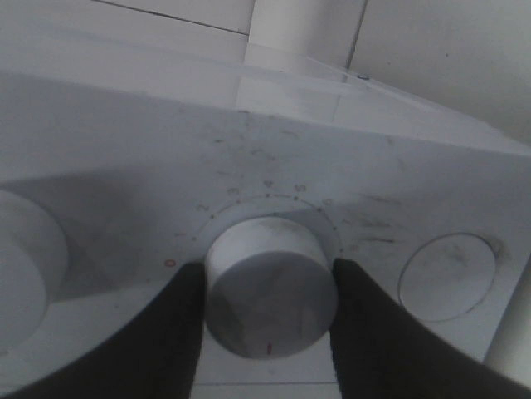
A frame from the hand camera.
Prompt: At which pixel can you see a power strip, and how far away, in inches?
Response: not in view

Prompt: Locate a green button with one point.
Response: not in this picture

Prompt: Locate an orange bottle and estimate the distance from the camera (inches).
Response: not found

